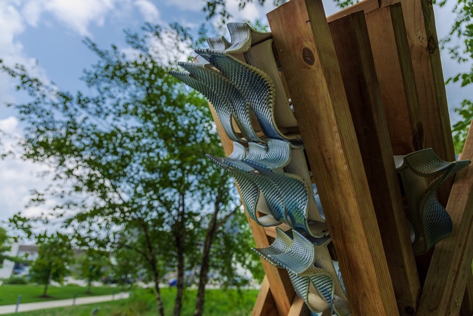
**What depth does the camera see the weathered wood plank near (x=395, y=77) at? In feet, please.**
~5.9 ft

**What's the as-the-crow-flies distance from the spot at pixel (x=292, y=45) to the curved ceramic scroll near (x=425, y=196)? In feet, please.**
~2.1 ft

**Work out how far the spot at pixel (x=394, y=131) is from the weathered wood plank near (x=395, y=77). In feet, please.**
~0.6 ft

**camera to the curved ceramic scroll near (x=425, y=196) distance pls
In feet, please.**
~5.7 ft

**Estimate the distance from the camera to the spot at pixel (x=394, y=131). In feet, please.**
~6.1 ft

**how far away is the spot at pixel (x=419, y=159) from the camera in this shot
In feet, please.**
~5.7 ft

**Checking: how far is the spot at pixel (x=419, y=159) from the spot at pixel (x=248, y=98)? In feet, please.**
~1.8 ft

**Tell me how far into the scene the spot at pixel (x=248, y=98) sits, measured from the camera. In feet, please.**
~5.7 ft

